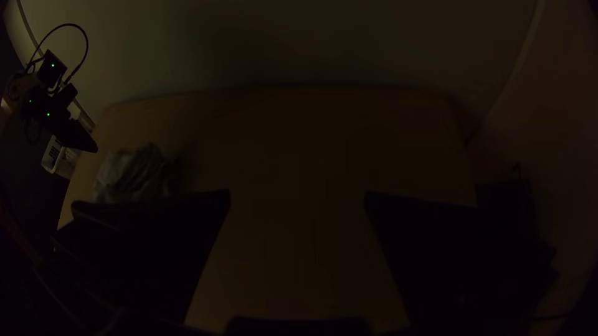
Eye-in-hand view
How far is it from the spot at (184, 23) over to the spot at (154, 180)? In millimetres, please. 358 mm.
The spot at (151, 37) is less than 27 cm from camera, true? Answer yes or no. No.
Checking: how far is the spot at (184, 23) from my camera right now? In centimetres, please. 38.7 cm.
